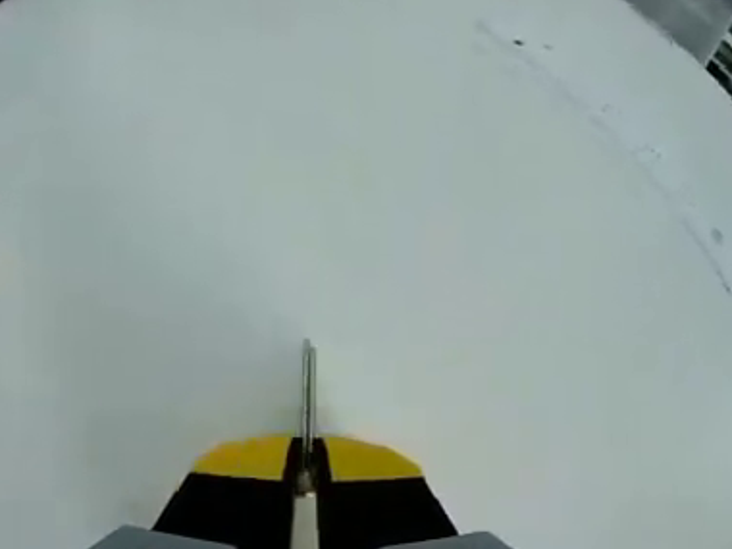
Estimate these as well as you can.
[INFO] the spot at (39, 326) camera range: 4.7 in
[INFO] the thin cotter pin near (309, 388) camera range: 5.1 in
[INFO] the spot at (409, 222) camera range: 6.8 in
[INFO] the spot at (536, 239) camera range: 7.3 in
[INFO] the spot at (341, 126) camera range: 7.7 in
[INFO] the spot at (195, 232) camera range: 6.0 in
